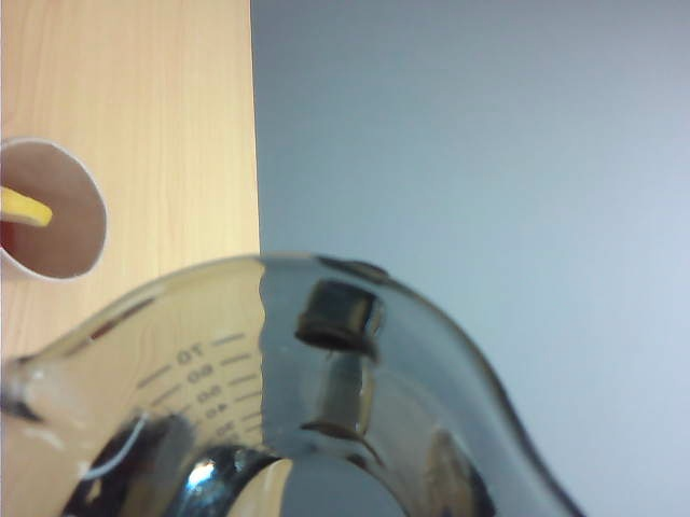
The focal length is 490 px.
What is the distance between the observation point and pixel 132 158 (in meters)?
0.45

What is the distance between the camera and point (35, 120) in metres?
0.36

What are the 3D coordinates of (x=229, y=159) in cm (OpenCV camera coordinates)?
(-15.8, -12.6, 63.6)

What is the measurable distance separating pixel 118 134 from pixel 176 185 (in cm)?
8.4

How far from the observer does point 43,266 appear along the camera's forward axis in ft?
0.88

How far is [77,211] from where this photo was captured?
0.28 m

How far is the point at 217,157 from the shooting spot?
0.60 meters

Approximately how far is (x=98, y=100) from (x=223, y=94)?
24.8 centimetres

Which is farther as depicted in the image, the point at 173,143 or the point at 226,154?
the point at 226,154

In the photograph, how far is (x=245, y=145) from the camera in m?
0.69

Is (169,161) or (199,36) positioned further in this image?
(199,36)

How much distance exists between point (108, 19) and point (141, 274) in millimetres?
238

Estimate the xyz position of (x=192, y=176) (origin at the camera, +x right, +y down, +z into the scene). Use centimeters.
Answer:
(-17.7, -9.0, 54.6)

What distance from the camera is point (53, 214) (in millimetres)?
286

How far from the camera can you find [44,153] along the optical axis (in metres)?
0.26

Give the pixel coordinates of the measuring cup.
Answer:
(323, 409)

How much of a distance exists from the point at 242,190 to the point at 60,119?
286 mm

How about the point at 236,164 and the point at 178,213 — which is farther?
the point at 236,164
